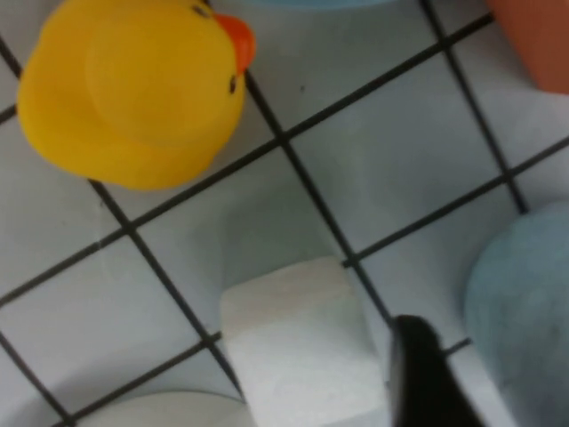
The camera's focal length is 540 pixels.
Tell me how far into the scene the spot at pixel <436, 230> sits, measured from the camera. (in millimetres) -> 165 millimetres
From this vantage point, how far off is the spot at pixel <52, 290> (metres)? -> 0.160 metres
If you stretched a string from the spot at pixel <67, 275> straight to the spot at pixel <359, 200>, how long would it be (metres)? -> 0.089 metres
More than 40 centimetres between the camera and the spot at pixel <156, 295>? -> No
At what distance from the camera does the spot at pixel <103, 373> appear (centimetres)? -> 16.6 centimetres
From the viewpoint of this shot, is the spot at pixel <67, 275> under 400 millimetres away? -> Yes
